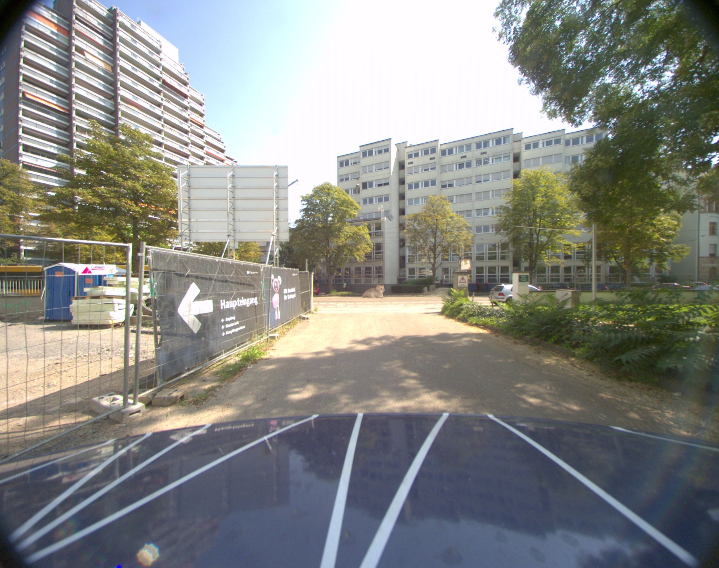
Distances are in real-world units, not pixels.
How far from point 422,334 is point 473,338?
1452mm

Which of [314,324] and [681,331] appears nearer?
[681,331]

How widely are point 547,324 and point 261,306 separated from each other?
6.67 m

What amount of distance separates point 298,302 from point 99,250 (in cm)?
3667

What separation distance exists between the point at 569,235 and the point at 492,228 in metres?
12.7

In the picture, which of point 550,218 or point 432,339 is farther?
point 550,218

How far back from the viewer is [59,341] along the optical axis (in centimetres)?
754

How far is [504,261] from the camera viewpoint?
4011 cm

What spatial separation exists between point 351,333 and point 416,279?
3777 centimetres

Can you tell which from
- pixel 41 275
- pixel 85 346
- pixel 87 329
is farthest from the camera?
pixel 87 329

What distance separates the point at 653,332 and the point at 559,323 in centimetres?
214

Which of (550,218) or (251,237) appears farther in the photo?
(550,218)

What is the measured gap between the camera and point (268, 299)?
6.22 m

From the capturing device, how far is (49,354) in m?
6.18

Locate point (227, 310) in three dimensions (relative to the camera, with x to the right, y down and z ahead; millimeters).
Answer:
(-2685, 481, 5094)

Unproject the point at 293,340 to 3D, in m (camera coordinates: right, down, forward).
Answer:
(-1.93, 1.53, 7.23)

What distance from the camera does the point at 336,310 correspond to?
626 inches

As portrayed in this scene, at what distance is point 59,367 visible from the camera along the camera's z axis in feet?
17.4

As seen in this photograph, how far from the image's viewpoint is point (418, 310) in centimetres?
1575

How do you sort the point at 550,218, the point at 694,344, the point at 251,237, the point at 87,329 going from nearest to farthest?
the point at 694,344
the point at 87,329
the point at 251,237
the point at 550,218

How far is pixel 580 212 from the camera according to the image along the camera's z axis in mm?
6597

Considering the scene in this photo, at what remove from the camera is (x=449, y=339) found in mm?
7087

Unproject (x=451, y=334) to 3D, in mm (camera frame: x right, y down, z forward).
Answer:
(2782, 1472, 7745)
